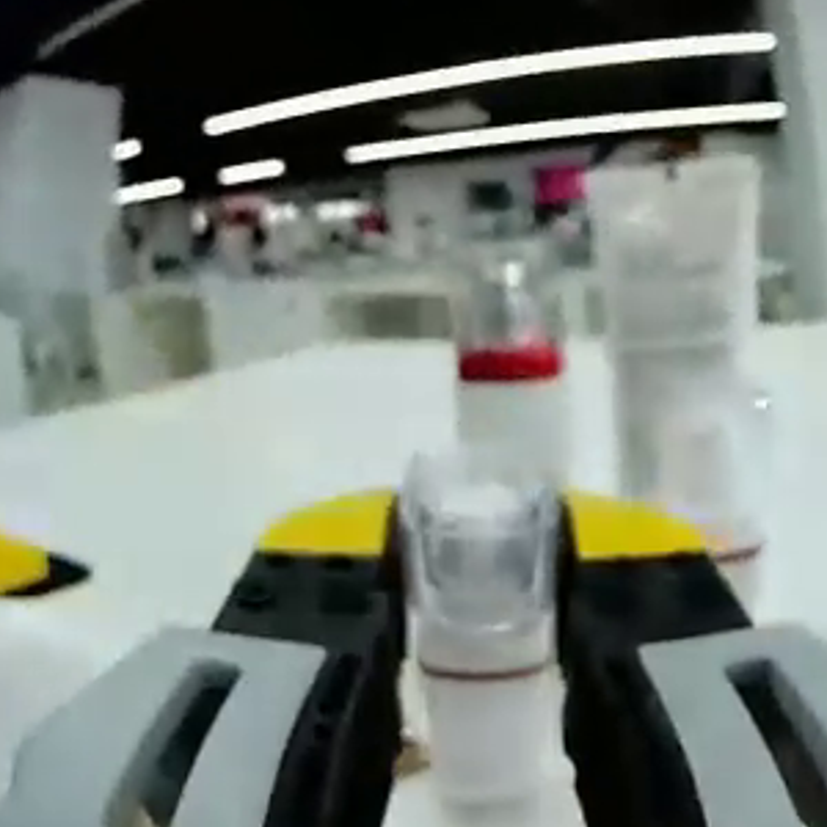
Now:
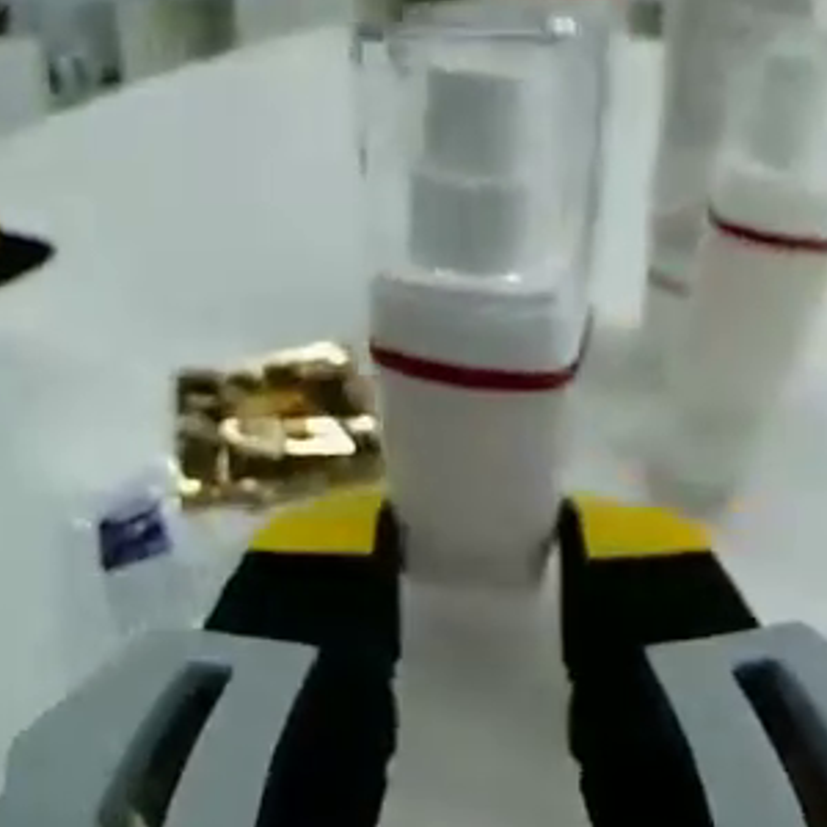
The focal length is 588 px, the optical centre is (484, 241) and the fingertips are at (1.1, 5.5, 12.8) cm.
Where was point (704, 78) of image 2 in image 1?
[645, 426]
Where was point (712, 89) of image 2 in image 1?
[652, 436]
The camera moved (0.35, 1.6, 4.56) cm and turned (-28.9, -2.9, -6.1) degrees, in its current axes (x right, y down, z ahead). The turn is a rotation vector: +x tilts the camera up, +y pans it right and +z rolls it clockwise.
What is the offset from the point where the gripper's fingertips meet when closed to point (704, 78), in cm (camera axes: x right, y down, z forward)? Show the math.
Same point in image 1: (645, 426)
Lens distortion: too large to triangulate
Estimated depth ≈ 14.6 cm
Right of the camera ≈ 5.9 cm
Down from the camera ≈ -4.4 cm
From the fingertips = (right, down, depth) - fingertips = (5.9, -4.4, 14.6) - (1.1, 5.5, 12.8) = (4.8, -9.9, 1.8) cm
Between the fingers? no
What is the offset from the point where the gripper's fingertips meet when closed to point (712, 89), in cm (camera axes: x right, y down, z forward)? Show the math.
Same point in image 1: (652, 436)
Lens distortion: too large to triangulate
Estimated depth ≈ 14.5 cm
Right of the camera ≈ 6.1 cm
Down from the camera ≈ -4.1 cm
From the fingertips = (right, down, depth) - fingertips = (6.1, -4.1, 14.5) - (1.1, 5.5, 12.8) = (5.0, -9.6, 1.7) cm
Between the fingers? no
